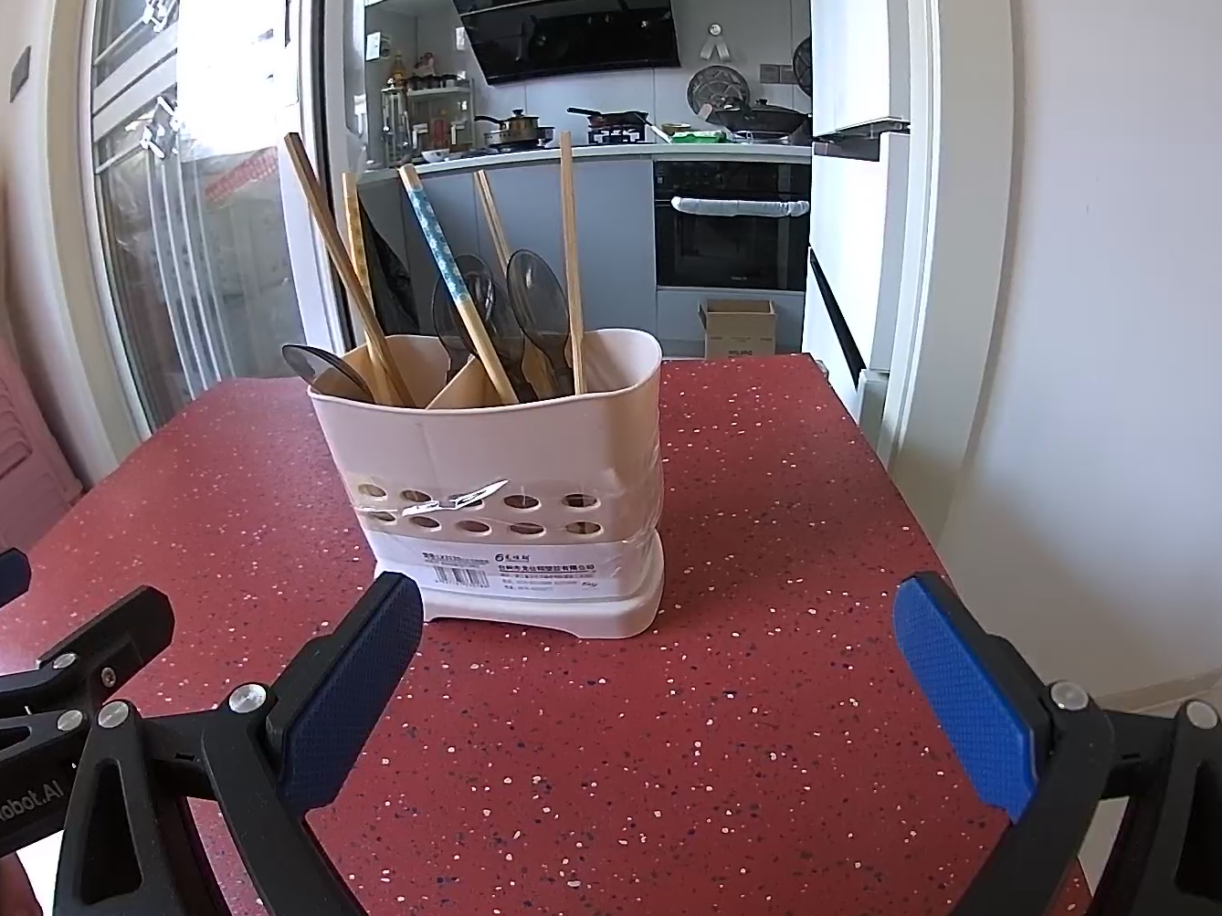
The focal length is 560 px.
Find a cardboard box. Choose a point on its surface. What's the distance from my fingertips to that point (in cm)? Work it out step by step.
Where the fingertips would meet: pixel (660, 572), depth ≈ 12.9 cm
Cardboard box: pixel (738, 329), depth ≈ 181.9 cm
Ahead = object depth − fingertip depth = 181.9 − 12.9 = 169.0 cm
Right of the fingertips ≈ 26.8 cm
Down from the fingertips ≈ -32.6 cm
Straight-line distance = √(ahead² + right² + down²) = √(169.0² + 26.8² + (-32.6)²) = 174.2 cm
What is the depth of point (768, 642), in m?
0.255
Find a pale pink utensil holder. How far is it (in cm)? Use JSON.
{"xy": [498, 487], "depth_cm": 21.9}
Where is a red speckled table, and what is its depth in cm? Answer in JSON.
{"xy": [671, 707], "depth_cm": 22.3}
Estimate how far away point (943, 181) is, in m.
0.363
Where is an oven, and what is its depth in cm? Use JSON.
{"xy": [730, 232], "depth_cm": 184.5}
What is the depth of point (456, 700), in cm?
22.3
